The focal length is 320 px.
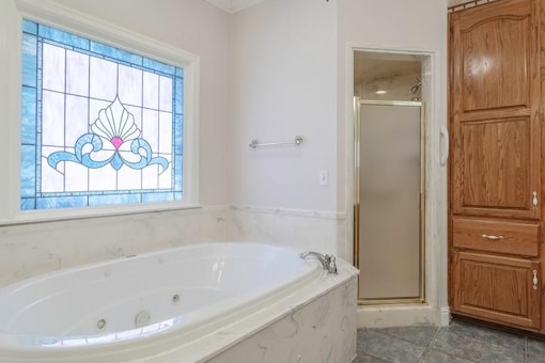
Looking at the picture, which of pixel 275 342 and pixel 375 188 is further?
pixel 375 188

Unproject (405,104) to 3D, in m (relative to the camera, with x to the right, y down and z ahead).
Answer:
(1.02, -0.60, 2.41)

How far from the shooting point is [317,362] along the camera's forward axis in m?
1.57

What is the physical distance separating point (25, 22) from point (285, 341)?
210 cm

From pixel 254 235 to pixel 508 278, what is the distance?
1837mm

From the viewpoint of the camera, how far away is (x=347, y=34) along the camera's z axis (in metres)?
2.21

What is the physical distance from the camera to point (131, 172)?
2236mm

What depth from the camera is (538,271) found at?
6.75 feet

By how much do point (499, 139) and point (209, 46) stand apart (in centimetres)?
229

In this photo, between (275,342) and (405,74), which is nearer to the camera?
(275,342)

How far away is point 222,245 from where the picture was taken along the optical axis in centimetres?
238

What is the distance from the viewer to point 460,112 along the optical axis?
89.0 inches

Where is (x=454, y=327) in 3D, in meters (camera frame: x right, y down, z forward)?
(1.30, 1.04, 2.27)

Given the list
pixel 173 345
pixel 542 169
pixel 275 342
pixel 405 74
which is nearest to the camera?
pixel 173 345

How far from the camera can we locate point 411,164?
7.93ft

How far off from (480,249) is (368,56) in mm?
1604

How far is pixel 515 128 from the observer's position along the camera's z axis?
208cm

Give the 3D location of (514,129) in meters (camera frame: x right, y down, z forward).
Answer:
(1.62, -0.35, 2.09)

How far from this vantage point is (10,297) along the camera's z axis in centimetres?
139

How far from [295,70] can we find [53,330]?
7.05 feet

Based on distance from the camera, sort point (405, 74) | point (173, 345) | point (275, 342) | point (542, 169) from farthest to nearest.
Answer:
point (405, 74) > point (542, 169) > point (275, 342) > point (173, 345)

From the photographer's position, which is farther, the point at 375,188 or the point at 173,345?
the point at 375,188

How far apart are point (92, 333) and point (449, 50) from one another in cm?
289
